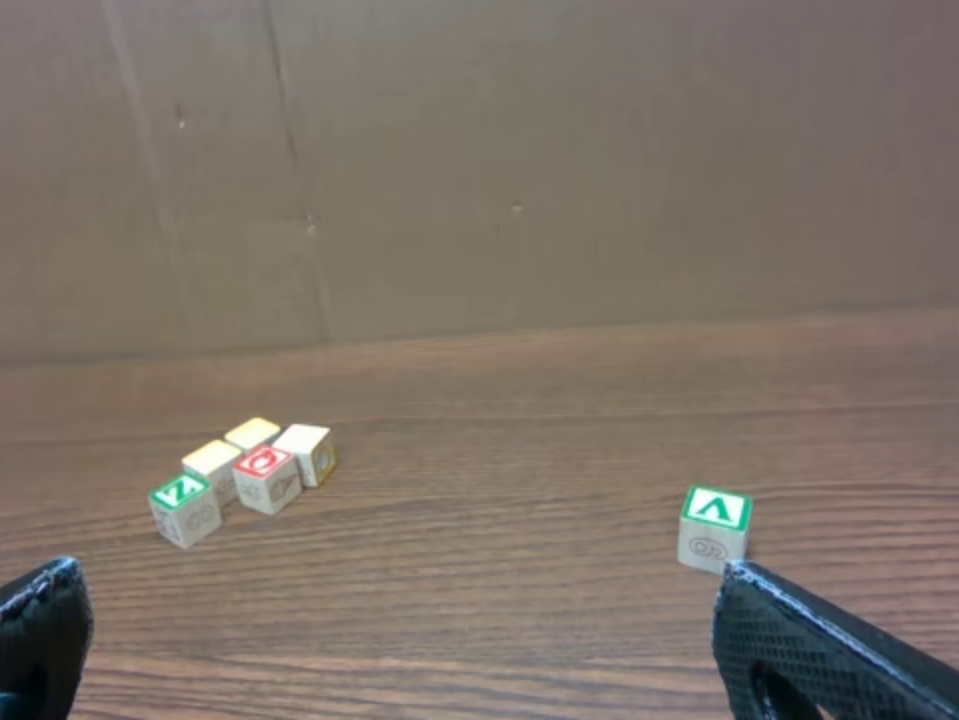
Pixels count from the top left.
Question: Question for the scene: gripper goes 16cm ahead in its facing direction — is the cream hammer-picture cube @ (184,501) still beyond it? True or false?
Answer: True

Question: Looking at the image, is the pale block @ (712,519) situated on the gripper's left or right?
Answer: Right

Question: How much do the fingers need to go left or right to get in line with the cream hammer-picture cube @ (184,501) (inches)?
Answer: Left by 5.1in

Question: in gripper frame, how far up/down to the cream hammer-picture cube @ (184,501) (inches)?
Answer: Down by 6.7in

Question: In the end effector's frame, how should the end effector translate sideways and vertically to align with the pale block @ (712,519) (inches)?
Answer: Right by 6.0in and down by 5.1in

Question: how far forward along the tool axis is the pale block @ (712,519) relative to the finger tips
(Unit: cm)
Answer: ~18.1cm

